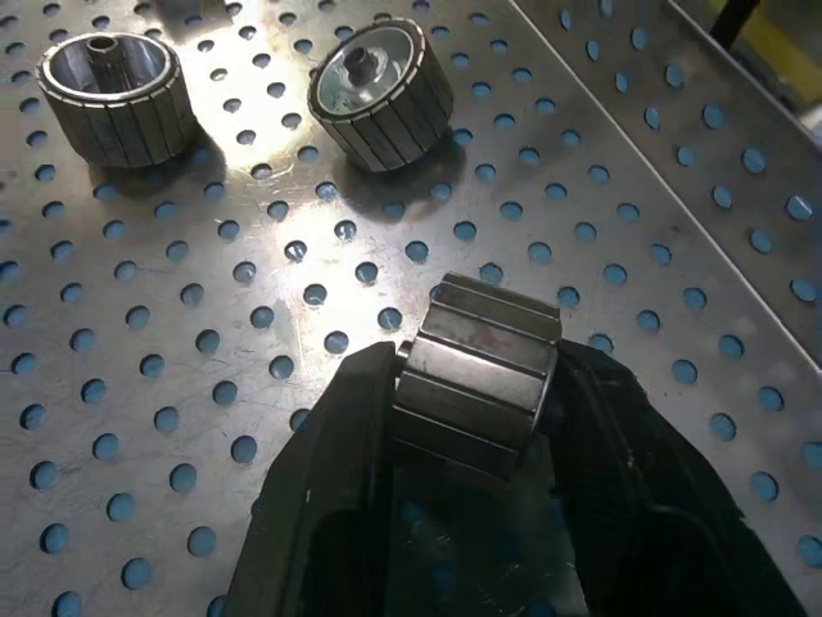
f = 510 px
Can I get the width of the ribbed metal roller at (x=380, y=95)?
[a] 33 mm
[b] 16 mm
a
